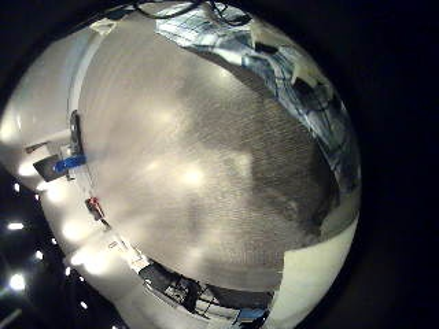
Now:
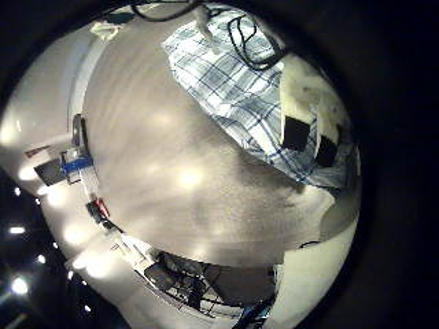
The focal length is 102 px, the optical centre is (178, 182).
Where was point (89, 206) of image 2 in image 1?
[88, 203]
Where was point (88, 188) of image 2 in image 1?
[81, 187]
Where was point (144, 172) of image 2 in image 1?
[127, 176]
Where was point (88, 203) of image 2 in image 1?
[87, 200]
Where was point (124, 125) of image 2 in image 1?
[107, 121]
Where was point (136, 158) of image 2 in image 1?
[118, 159]
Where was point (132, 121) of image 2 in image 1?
[114, 116]
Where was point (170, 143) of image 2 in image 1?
[151, 142]
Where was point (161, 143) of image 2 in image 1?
[140, 142]
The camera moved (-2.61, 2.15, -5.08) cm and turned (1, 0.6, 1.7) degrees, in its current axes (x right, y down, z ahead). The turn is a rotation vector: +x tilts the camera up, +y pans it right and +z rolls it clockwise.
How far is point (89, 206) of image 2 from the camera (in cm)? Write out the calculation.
Match in image 1: (88, 203)
Lens distortion: too large to triangulate
Depth ≈ 344.8 cm
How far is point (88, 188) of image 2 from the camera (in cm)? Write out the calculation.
Match in image 1: (81, 187)
Lens distortion: too large to triangulate
Depth ≈ 55.8 cm
